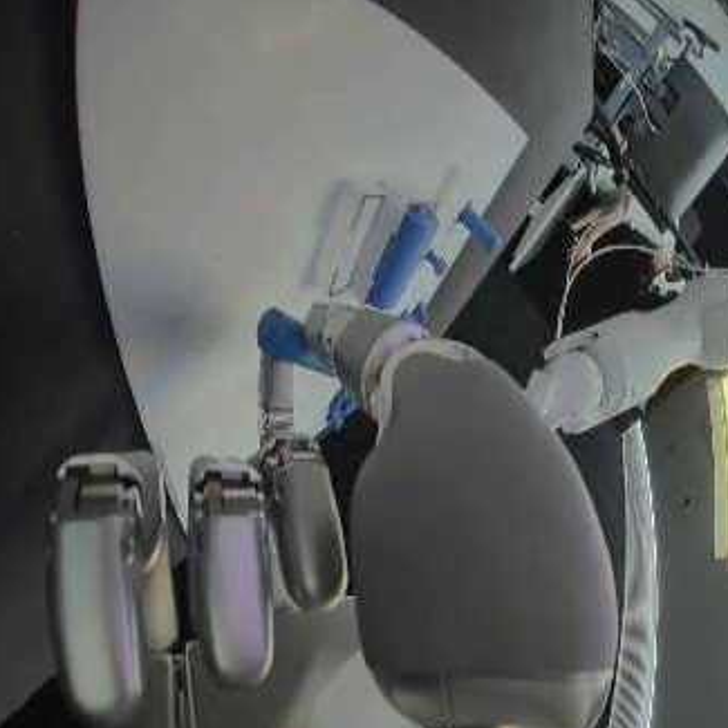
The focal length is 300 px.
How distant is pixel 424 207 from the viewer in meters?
0.171

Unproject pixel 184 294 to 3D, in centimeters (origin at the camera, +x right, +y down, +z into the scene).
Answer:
(-7.0, -2.4, 10.6)

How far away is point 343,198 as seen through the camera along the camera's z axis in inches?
5.79

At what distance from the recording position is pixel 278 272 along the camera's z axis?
0.145m

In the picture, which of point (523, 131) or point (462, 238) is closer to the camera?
point (523, 131)

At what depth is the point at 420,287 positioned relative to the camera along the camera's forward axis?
329 millimetres

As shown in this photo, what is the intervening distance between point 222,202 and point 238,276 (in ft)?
0.110

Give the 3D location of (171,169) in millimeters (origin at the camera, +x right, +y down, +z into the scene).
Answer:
(-56, -49, 74)

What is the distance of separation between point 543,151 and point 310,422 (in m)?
0.459

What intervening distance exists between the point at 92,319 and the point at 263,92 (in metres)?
0.083

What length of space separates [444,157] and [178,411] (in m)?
0.211

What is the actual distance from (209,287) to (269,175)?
0.145 feet

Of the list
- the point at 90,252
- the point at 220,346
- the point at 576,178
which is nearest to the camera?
the point at 90,252

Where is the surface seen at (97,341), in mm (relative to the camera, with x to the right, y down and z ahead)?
(-96, -11, 84)

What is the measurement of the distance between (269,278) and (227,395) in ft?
0.226

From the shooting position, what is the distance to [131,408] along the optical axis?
114mm

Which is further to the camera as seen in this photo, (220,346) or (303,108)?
(220,346)

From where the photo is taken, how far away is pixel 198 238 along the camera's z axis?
97 millimetres

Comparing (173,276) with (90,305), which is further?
(173,276)

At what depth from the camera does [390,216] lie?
163 millimetres

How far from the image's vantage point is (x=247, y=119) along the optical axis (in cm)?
8.4

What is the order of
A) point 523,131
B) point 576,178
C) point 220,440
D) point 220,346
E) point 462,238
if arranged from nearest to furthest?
point 220,346, point 220,440, point 523,131, point 462,238, point 576,178

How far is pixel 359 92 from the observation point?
10.9 cm
